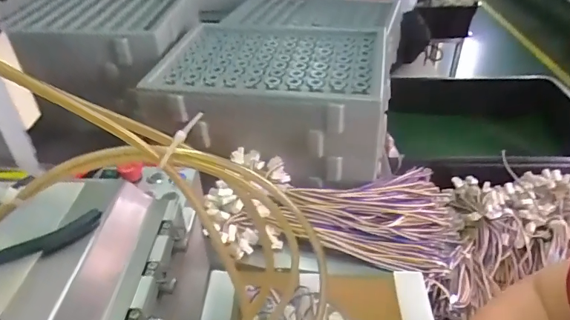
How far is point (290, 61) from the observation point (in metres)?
0.769

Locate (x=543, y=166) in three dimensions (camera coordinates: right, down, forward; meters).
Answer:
(0.590, 0.014, 0.972)

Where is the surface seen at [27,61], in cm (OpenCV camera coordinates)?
(-51.0, -19.4, 84.3)

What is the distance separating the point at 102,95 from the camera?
85.5 cm

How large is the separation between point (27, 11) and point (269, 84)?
640 mm

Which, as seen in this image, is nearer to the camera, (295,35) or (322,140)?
(322,140)

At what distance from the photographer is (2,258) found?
0.310 metres

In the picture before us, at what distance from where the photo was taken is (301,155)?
708mm

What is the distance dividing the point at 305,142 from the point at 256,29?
0.314m

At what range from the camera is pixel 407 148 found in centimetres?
159.0

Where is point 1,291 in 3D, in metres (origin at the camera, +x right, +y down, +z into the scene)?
(-0.203, 0.094, 0.306)

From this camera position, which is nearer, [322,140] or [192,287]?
[192,287]

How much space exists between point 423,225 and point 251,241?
10.46 inches

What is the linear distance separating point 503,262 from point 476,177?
189mm

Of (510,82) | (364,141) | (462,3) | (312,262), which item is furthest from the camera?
(462,3)

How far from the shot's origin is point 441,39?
1.822 metres

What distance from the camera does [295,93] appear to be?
659 mm

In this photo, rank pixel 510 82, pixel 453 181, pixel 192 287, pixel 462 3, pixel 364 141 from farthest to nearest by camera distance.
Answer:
1. pixel 462 3
2. pixel 510 82
3. pixel 453 181
4. pixel 364 141
5. pixel 192 287

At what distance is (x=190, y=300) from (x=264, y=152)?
278 millimetres

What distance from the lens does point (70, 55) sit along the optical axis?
80.6 cm

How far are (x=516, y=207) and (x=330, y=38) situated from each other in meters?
0.529

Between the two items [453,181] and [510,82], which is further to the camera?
[510,82]

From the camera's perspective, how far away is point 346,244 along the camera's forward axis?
627mm
